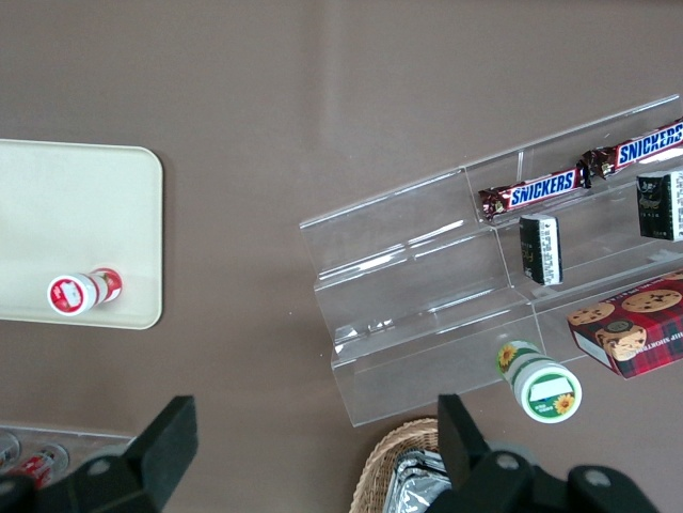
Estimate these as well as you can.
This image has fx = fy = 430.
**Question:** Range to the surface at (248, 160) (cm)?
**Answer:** 57.8 centimetres

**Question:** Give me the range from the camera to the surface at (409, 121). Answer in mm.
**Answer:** 561 millimetres

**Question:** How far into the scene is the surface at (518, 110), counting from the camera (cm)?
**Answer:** 55.4 centimetres

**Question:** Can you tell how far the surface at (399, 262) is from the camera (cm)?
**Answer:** 58.1 centimetres

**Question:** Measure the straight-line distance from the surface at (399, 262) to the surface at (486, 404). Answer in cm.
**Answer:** 24.6 centimetres

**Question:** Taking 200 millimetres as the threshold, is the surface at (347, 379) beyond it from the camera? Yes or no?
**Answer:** yes

